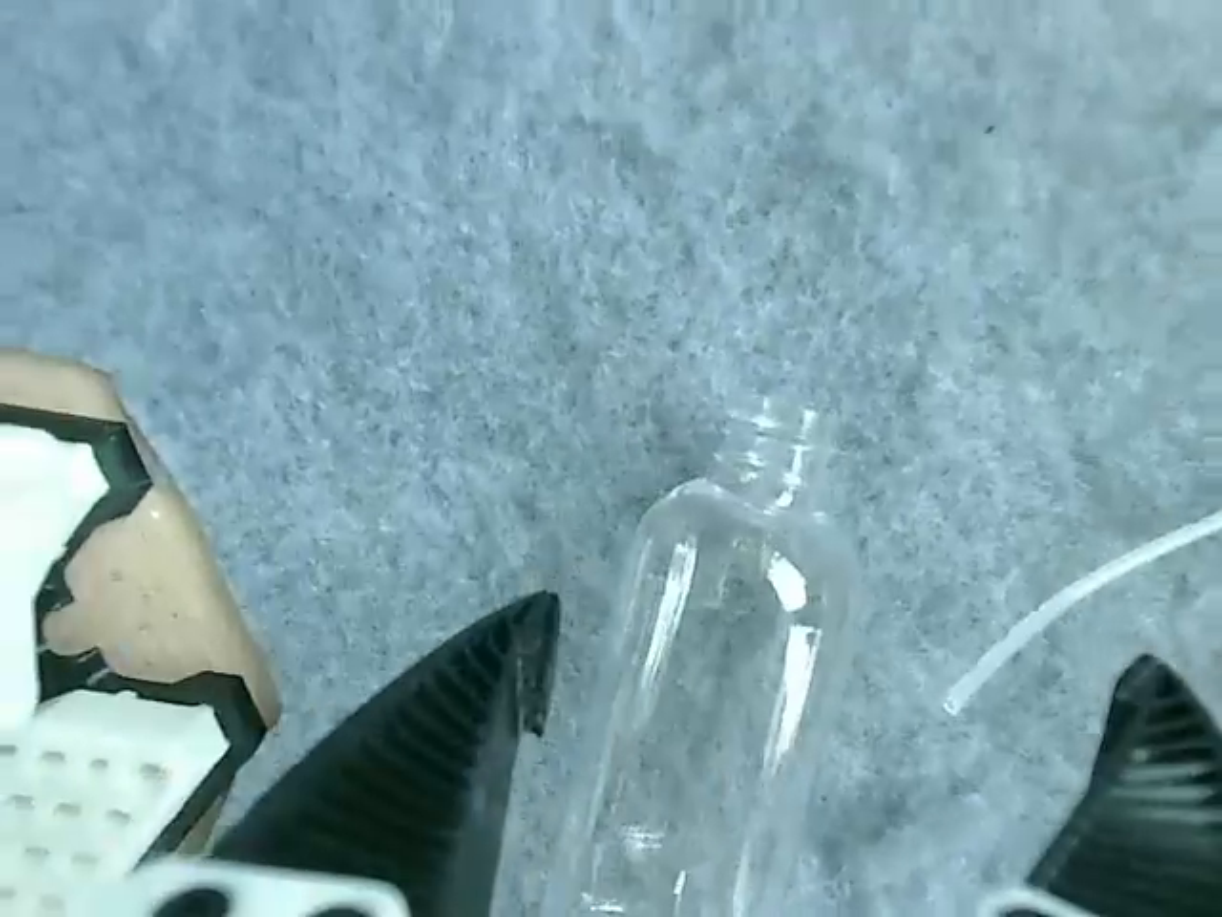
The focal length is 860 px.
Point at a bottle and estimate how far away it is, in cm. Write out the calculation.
Position in the image: (732, 640)
Edge pixels: (611, 646), (836, 699)
Size in pixels = √((836 − 611)² + (699 − 646)²) = 231 px
True size ≈ 4.6 cm
Distance = focal length × true size / size in pixels = 860 × 4.6 / 231 = 17.1 cm
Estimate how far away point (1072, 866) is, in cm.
7.8
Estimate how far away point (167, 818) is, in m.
0.16
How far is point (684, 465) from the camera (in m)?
0.17
